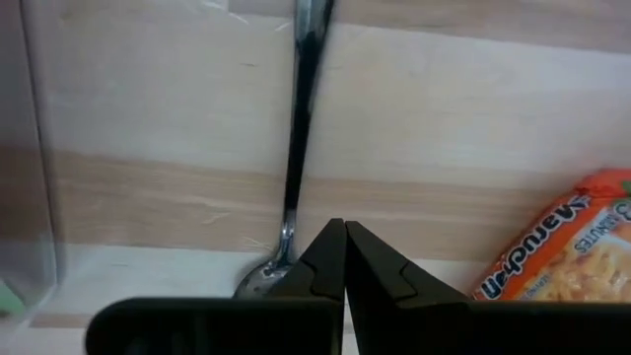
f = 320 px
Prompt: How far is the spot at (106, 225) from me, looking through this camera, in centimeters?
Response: 12.6 centimeters.

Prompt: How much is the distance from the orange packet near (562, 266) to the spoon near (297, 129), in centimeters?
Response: 10.9 centimeters.

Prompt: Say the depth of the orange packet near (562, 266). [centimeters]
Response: 11.6 centimeters.

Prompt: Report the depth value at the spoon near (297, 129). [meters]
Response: 0.117 meters.

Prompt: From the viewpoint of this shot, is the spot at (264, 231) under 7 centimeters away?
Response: No.

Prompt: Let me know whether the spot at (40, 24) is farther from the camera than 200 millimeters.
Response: No.

